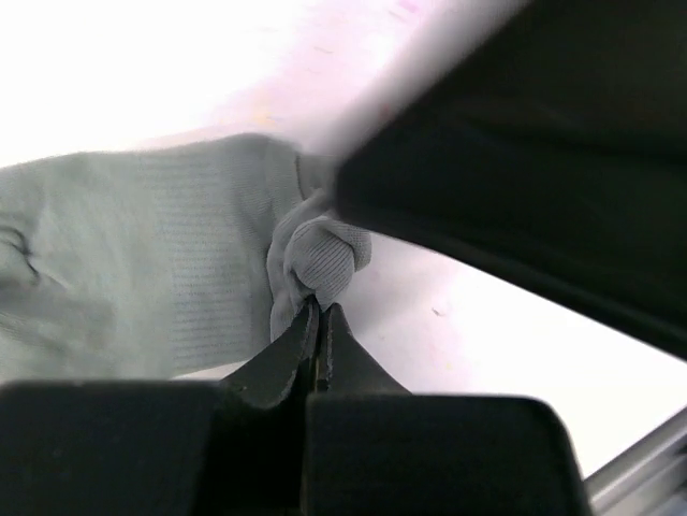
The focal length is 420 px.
Distance between the spot at x=259, y=247 and the light grey sock located at x=162, y=259 please
Report lengths in inches. -> Approximately 1.4 inches
Distance between the spot at x=213, y=79 and the spot at x=217, y=361 please
Report lengths in inches. -> Approximately 4.1 inches
Distance between the spot at x=204, y=29 and the spot at x=330, y=108 please
Report lengths in inches. -> Approximately 2.0 inches
Distance between the spot at x=346, y=366 and the spot at x=187, y=58 please
Report lengths in inches. -> Approximately 4.7 inches
Farther one, the spot at x=346, y=366 or the spot at x=187, y=58? -> The spot at x=187, y=58
Find the depth of the spot at x=217, y=361. Report lengths in inches. -> Approximately 6.4 inches
What's the depth of the light grey sock located at x=162, y=259 in this frame? Report lengths in inches. -> Approximately 5.9 inches
